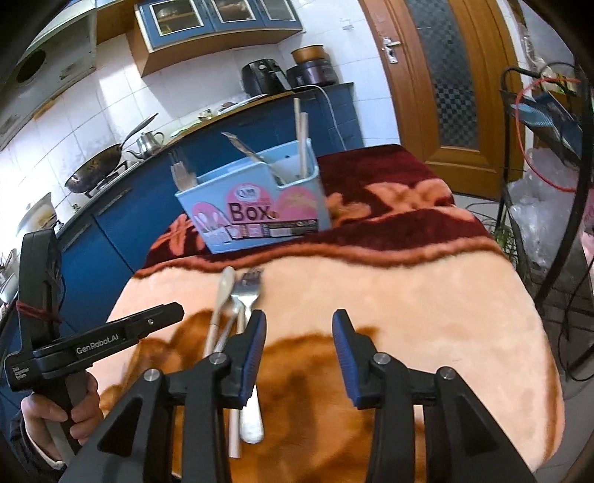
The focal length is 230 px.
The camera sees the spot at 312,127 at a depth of 1.102m.
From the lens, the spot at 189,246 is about 0.390m away.
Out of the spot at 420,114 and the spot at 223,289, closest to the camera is the spot at 223,289.
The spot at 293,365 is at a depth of 0.160m.
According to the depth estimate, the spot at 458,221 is 0.212m from the camera.
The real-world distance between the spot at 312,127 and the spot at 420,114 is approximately 0.657m.
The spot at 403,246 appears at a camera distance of 0.216m.
